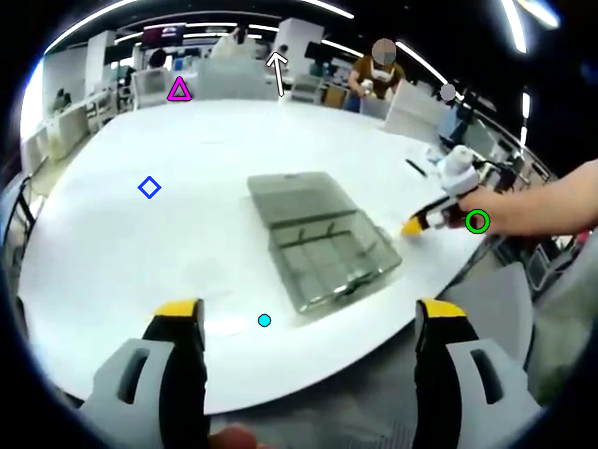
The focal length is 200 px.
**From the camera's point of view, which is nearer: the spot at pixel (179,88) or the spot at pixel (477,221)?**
The spot at pixel (477,221)

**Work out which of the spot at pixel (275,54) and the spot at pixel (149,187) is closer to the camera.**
The spot at pixel (149,187)

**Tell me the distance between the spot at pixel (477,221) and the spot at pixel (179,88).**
Approximately 2545 mm

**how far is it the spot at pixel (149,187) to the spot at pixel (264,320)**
Approximately 340 mm

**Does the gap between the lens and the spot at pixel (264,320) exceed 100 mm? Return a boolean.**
True

